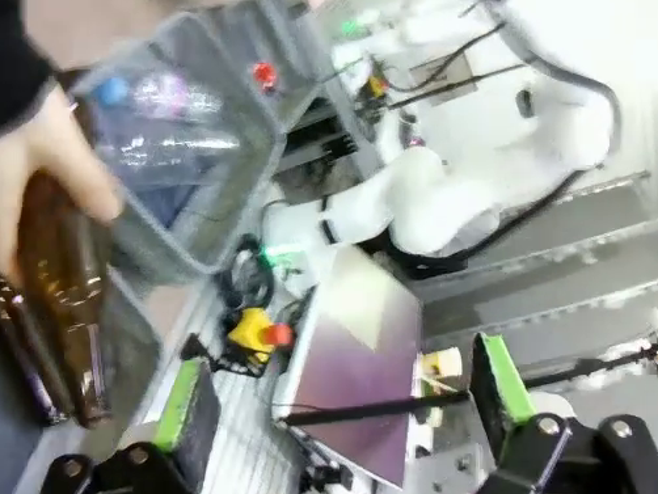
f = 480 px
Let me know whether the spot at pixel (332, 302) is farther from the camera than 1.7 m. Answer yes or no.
no
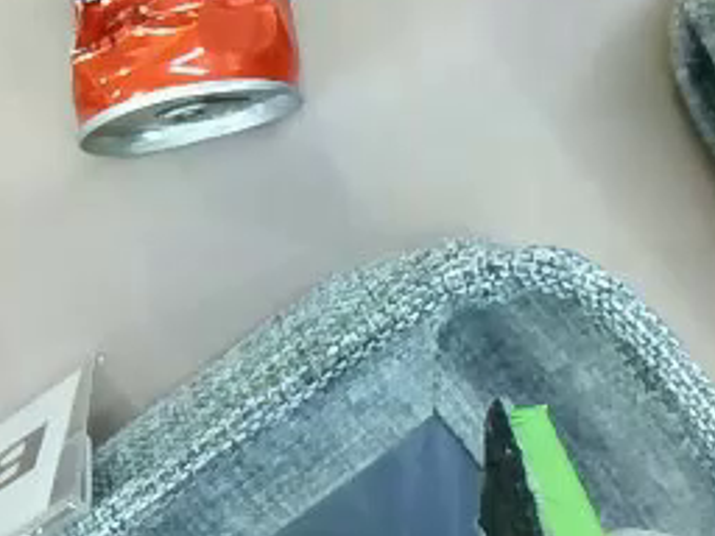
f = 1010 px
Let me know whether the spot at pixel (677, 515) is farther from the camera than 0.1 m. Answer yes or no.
yes
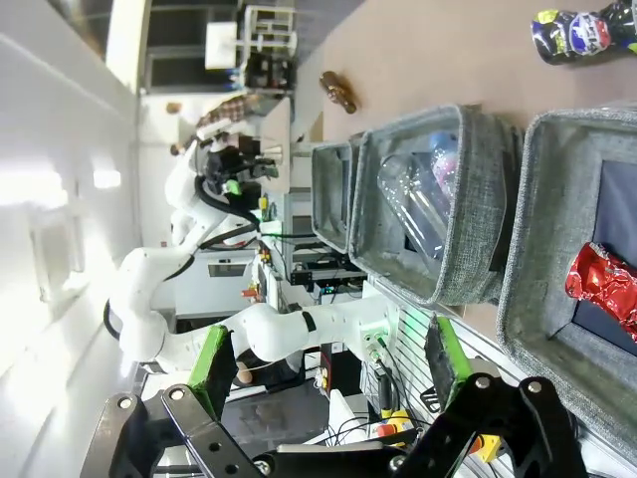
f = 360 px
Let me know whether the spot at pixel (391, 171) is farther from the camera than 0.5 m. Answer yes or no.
yes
